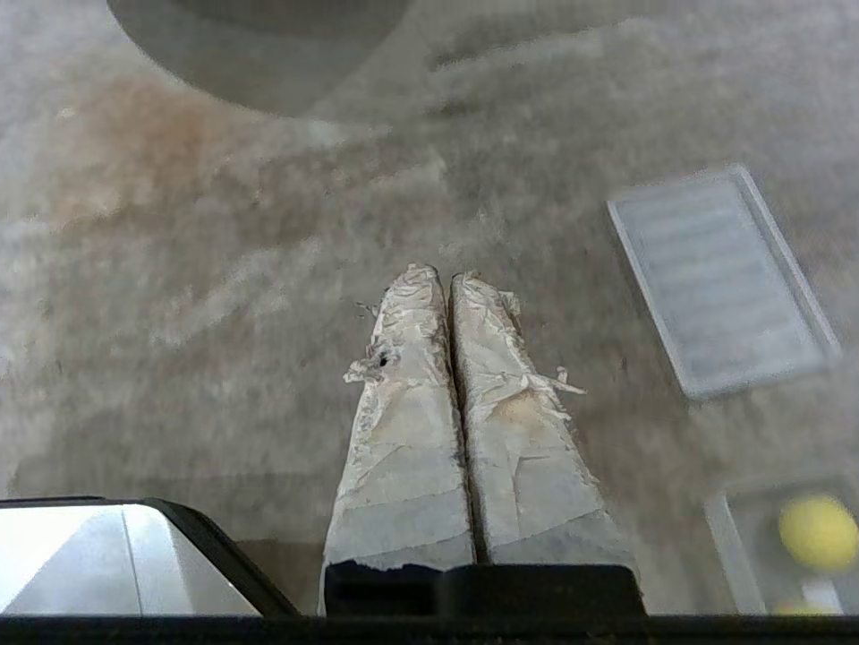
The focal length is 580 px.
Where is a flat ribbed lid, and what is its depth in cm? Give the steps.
Location: (719, 278)
Edges: (681, 178), (766, 380)
Apparent size = sqrt((766 - 681)^2 + (380 - 178)^2) = 219 px
Actual size ≈ 27.1 cm
Depth = focal length * actual size / apparent size = 580 * 27.1 / 219 = 71.8 cm
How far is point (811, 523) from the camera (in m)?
0.548
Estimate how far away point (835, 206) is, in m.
0.707
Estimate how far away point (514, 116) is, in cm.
79.9
